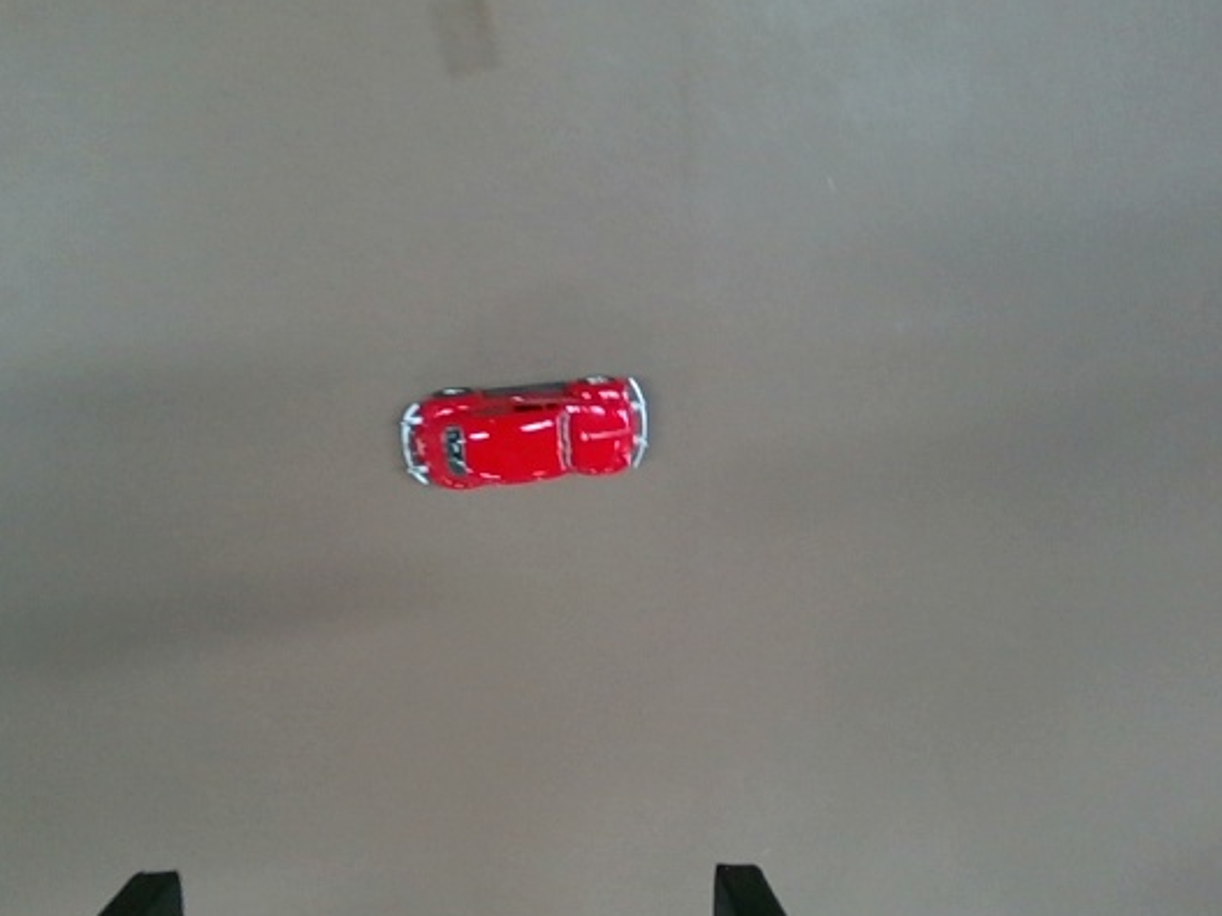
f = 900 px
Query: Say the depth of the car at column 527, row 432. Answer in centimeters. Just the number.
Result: 41.6
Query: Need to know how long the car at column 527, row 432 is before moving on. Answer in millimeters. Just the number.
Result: 118
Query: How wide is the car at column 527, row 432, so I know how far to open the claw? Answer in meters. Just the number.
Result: 0.046
